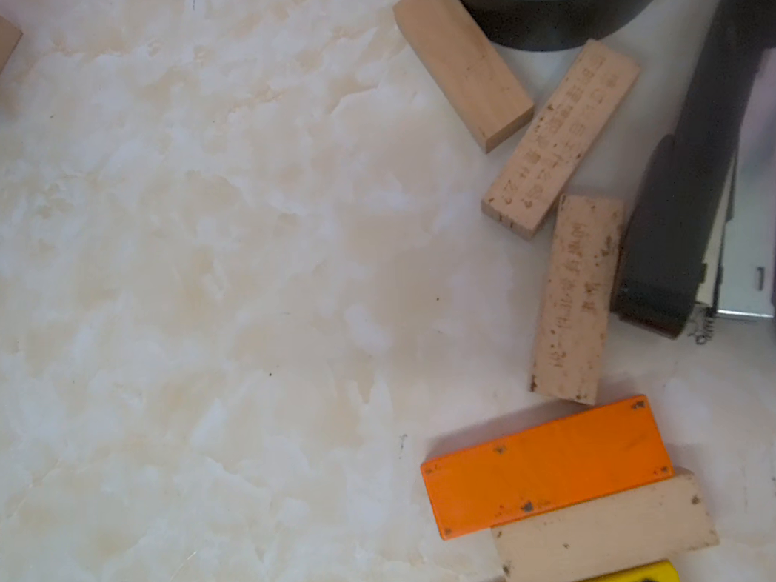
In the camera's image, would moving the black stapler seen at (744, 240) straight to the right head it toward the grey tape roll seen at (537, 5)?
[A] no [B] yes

A

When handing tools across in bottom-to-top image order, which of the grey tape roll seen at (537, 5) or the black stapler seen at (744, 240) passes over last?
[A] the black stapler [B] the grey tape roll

B

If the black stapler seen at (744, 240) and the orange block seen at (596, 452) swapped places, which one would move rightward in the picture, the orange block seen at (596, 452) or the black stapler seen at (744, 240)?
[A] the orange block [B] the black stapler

A

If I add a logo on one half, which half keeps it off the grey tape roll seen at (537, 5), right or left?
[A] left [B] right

A

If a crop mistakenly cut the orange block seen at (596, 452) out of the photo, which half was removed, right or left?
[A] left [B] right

B

